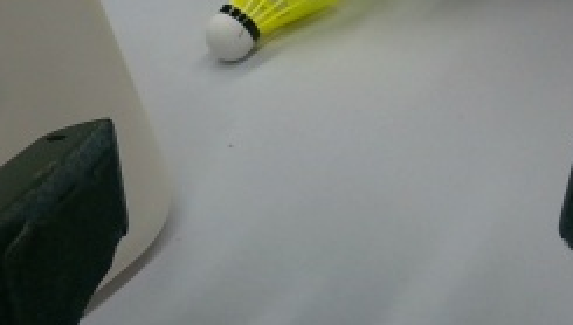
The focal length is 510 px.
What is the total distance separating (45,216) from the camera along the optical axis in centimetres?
7.4

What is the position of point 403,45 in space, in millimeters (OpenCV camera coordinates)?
(63, -63, 272)

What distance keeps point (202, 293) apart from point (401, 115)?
0.117m

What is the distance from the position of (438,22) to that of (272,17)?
0.093 meters

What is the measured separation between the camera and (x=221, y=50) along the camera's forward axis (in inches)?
10.99

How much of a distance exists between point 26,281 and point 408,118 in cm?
18.4

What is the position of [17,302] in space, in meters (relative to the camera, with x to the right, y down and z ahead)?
(-0.035, 0.019, 0.068)

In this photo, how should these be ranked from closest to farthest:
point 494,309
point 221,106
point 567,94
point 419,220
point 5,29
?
point 5,29 < point 494,309 < point 419,220 < point 567,94 < point 221,106

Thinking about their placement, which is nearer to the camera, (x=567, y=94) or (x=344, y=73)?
(x=567, y=94)

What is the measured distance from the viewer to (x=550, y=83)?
0.744 feet

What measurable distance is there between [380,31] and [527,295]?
178 mm

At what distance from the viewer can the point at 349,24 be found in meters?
0.298

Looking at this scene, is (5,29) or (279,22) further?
(279,22)

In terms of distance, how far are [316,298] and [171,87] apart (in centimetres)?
15.9

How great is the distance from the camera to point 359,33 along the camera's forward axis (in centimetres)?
28.8

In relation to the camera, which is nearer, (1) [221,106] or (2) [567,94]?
(2) [567,94]

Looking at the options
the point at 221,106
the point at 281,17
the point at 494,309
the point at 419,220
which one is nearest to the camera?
the point at 494,309

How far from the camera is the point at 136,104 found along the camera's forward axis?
0.177 m

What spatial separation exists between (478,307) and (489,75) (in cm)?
12.8

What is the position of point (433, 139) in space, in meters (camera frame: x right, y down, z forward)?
(0.063, -0.010, 0.213)

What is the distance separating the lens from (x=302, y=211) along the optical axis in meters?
0.195

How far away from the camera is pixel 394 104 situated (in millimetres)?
236

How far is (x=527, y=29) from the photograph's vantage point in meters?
0.262
